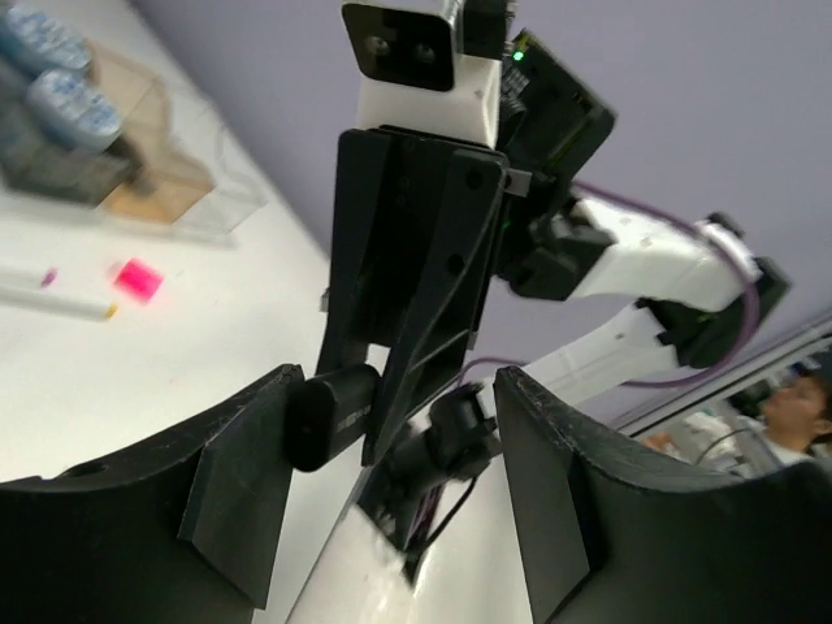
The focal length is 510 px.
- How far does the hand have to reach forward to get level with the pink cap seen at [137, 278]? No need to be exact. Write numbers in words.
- two hundred twenty millimetres
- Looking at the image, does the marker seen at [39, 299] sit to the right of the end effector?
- no
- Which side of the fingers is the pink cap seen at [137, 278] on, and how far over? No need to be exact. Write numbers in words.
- left by two hundred thirty-seven millimetres
